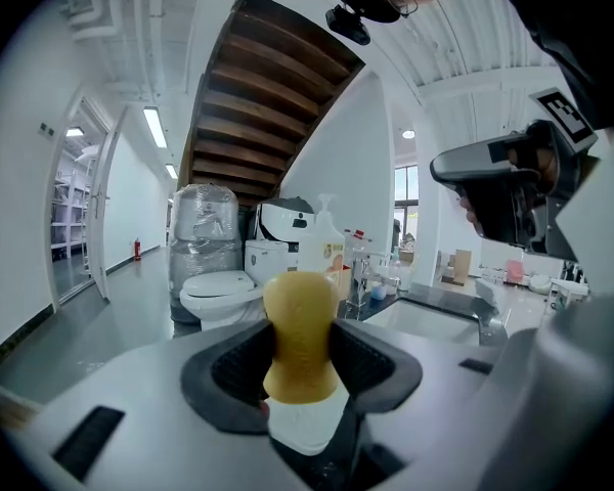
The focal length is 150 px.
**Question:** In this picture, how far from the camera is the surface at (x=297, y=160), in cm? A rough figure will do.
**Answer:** 200 cm

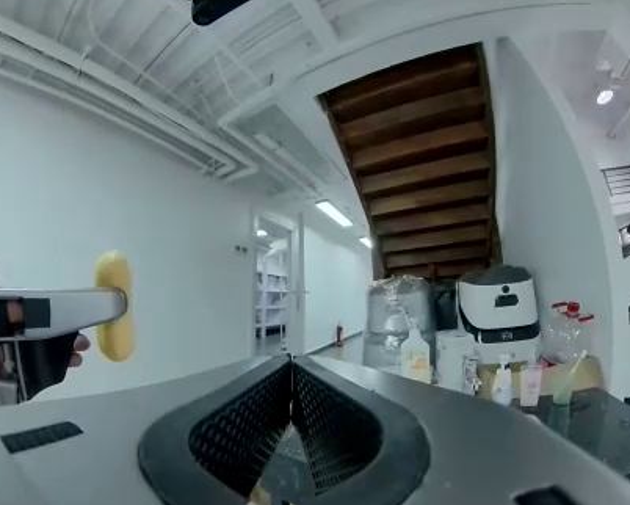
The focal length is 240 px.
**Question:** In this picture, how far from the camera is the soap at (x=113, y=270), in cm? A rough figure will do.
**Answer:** 15 cm

